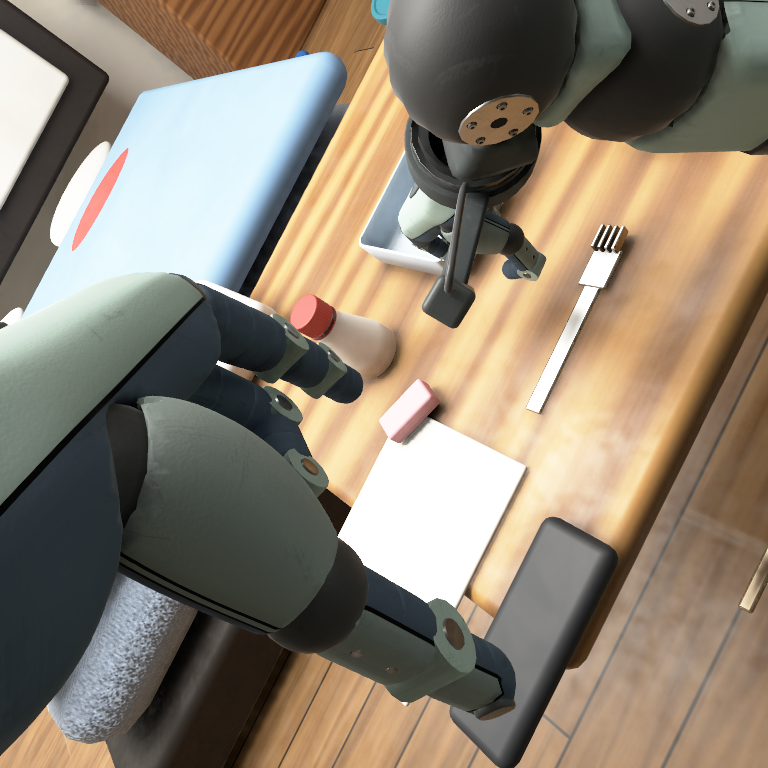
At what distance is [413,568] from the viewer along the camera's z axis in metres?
0.430

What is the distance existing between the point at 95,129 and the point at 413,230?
10.695ft

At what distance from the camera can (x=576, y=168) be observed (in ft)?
1.537

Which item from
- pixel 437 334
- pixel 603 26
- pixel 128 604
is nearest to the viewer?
pixel 603 26

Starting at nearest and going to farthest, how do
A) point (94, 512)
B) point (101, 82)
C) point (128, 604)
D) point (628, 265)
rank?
1. point (94, 512)
2. point (628, 265)
3. point (128, 604)
4. point (101, 82)

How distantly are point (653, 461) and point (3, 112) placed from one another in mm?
2929

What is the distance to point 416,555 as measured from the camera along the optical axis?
1.419ft

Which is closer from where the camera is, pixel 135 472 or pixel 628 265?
pixel 135 472

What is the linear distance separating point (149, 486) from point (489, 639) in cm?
33.1

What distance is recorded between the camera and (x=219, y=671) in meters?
1.368

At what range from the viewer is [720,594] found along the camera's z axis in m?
0.973

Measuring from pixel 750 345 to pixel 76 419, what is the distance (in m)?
1.230

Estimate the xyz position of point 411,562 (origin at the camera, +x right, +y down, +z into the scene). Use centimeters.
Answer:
(2.0, 13.0, 43.3)

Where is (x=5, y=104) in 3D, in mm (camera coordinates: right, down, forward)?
(-1544, -1140, 2423)

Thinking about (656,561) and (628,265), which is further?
(656,561)

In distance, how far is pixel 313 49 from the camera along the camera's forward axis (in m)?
2.811

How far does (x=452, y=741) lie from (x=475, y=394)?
1011 millimetres

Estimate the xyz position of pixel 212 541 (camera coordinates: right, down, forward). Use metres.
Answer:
(-0.022, 0.021, 0.078)

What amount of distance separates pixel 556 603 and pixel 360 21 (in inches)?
111.43

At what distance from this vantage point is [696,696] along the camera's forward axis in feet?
3.100

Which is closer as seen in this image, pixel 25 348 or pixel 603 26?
pixel 25 348

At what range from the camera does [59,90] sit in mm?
2522

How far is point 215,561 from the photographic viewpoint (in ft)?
0.258
